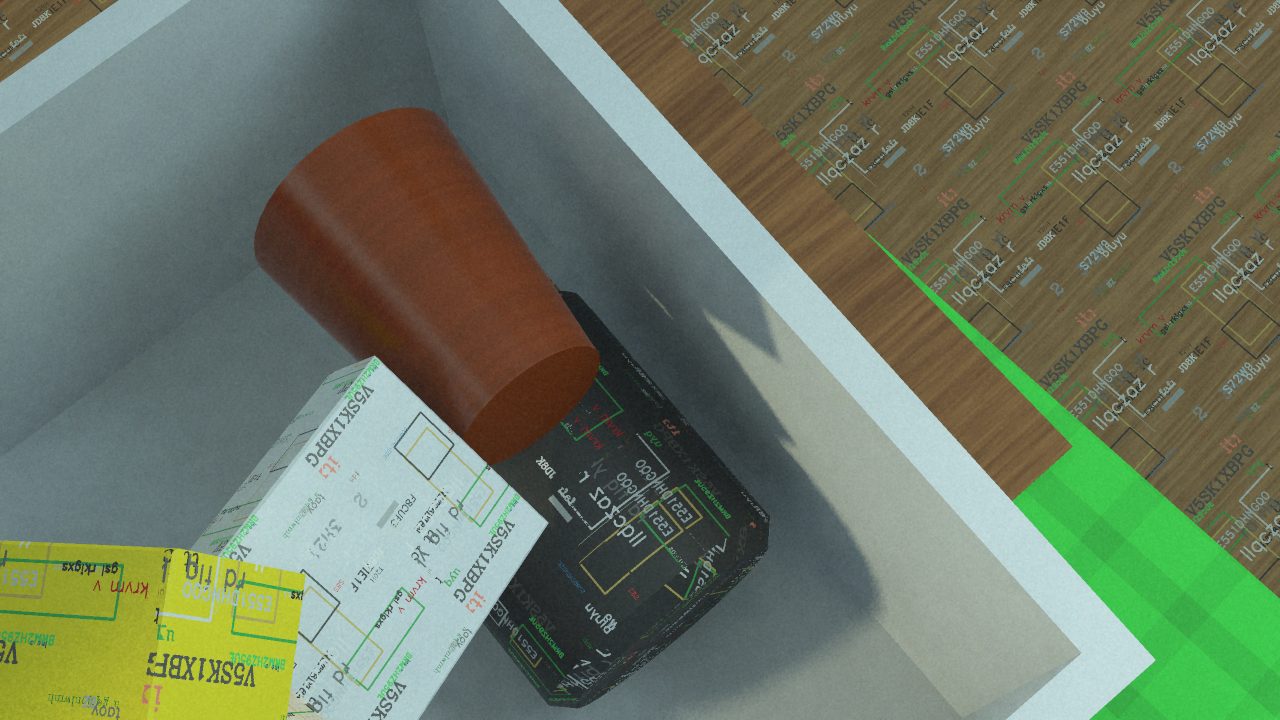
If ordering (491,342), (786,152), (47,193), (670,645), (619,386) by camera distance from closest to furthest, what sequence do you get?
1. (491,342)
2. (47,193)
3. (619,386)
4. (670,645)
5. (786,152)

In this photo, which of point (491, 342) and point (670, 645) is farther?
point (670, 645)

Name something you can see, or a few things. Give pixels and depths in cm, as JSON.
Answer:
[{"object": "cup", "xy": [427, 279], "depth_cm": 45.8}]

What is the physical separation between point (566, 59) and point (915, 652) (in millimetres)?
231

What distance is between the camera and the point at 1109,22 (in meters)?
1.59

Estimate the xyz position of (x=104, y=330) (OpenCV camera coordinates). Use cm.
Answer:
(-17.8, -1.0, 57.5)

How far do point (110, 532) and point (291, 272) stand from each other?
6.37 inches

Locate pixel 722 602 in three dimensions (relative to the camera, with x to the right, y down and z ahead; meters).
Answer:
(0.028, 0.081, 0.580)

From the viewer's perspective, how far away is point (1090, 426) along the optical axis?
4.856 feet

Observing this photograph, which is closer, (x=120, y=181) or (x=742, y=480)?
(x=120, y=181)

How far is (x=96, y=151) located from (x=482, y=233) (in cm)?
11.4

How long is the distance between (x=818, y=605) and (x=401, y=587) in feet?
0.62

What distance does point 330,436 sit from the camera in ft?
1.42

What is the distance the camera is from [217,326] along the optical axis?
0.61 metres

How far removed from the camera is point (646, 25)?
0.65m

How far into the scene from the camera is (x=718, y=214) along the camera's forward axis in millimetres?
441

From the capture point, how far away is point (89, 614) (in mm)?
357

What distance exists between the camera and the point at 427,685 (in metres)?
0.44
